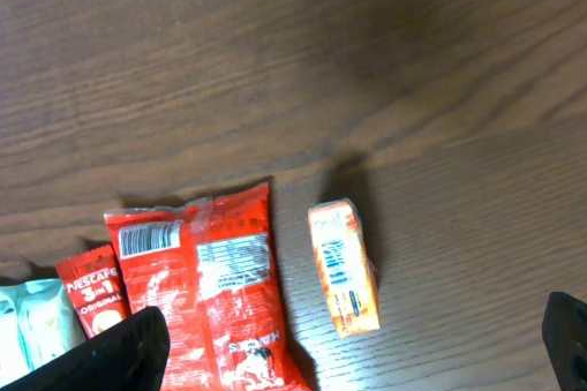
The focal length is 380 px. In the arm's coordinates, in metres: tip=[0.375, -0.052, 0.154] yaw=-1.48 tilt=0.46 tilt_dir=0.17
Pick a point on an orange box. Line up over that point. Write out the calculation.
Orange box: pixel (345, 270)
Where the gripper would land: (354, 264)
Offset right in the picture: about -0.004 m
Offset up in the picture: about -0.003 m
Picture right, in the arm's axes = (cos(yaw), sin(yaw)) = (cos(-1.48), sin(-1.48)) = (0.091, -0.996)
Picture up, in the arm's axes = (-sin(yaw), cos(yaw)) = (0.996, 0.091)
Move = offset right * picture right + offset up * picture up = -0.004 * (0.091, -0.996) + (-0.003) * (0.996, 0.091) = (-0.003, 0.004) m
Goal = tip + move = (0.375, -0.052) + (-0.003, 0.004) = (0.372, -0.048) m
Distance to move = sqrt((-0.003)^2 + 0.004^2) = 0.005 m
Lined up before moving (within 0.02 m)? 0.005 < 0.02, so yes
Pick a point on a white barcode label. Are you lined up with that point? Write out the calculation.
White barcode label: pixel (148, 238)
Where the gripper would land: (354, 264)
Offset right in the picture: about -0.130 m
Offset up in the picture: about 0.012 m
Picture right, in the arm's axes = (cos(yaw), sin(yaw)) = (cos(-1.48), sin(-1.48)) = (0.091, -0.996)
Picture up, in the arm's axes = (-sin(yaw), cos(yaw)) = (0.996, 0.091)
Move = offset right * picture right + offset up * picture up = -0.130 * (0.091, -0.996) + 0.012 * (0.996, 0.091) = (0.000, 0.131) m
Goal = tip + move = (0.375, -0.052) + (0.000, 0.131) = (0.375, 0.079) m
Distance to move = sqrt(0.000^2 + 0.131^2) = 0.131 m
Lined up (within 0.02 m)? 0.131 >= 0.02, so no
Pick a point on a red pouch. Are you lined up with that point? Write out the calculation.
Red pouch: pixel (89, 272)
Where the gripper would land: (354, 264)
Offset right in the picture: about -0.172 m
Offset up in the picture: about -0.011 m
Picture right, in the arm's axes = (cos(yaw), sin(yaw)) = (cos(-1.48), sin(-1.48)) = (0.091, -0.996)
Picture up, in the arm's axes = (-sin(yaw), cos(yaw)) = (0.996, 0.091)
Move = offset right * picture right + offset up * picture up = -0.172 * (0.091, -0.996) + (-0.011) * (0.996, 0.091) = (-0.027, 0.170) m
Goal = tip + move = (0.375, -0.052) + (-0.027, 0.170) = (0.348, 0.118) m
Distance to move = sqrt((-0.027)^2 + 0.170^2) = 0.172 m
Lined up (within 0.02 m)? 0.172 >= 0.02, so no
